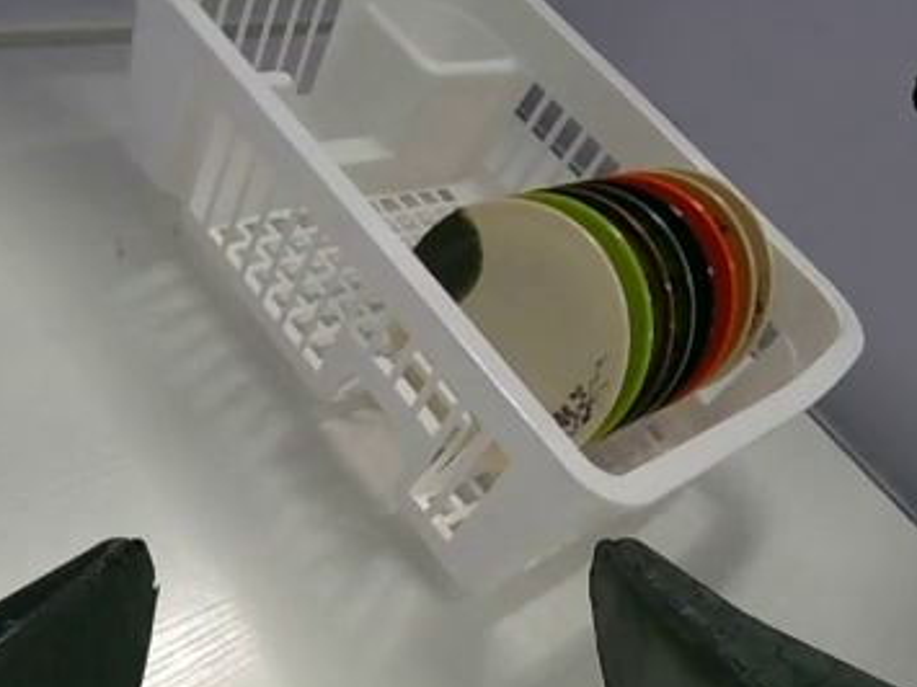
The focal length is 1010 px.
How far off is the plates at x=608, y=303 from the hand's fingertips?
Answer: approx 40.4 cm
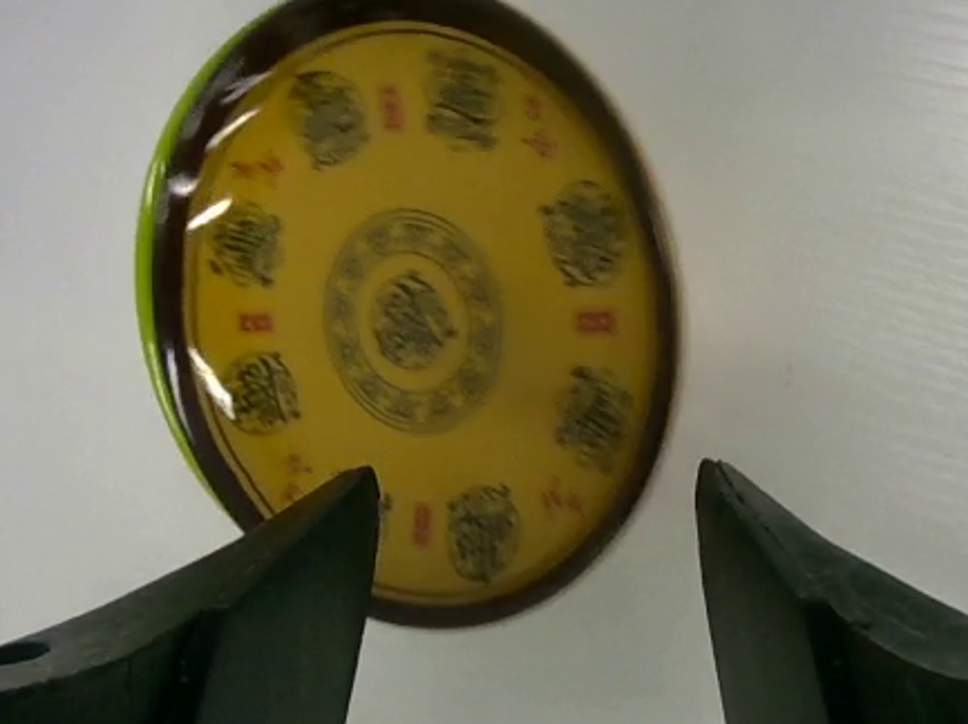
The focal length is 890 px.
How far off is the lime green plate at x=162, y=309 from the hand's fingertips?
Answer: approx 12.7 cm
